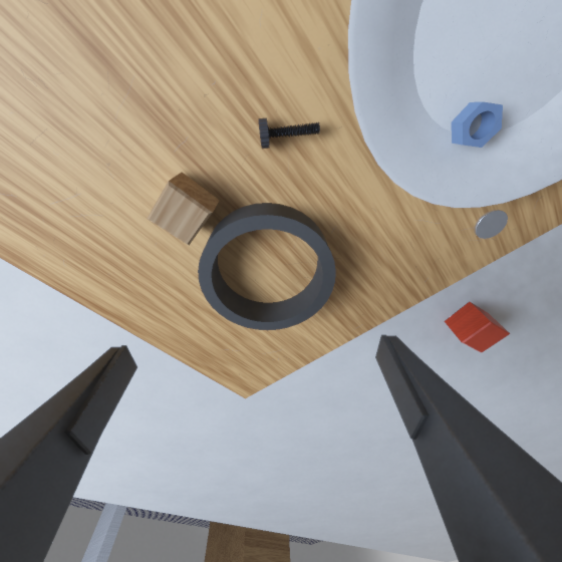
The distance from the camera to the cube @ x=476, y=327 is 21 cm.
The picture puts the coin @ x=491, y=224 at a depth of 18 cm.
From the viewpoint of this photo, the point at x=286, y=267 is 19 cm away.
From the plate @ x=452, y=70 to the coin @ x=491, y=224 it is 10 cm.
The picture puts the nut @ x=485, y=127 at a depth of 14 cm.
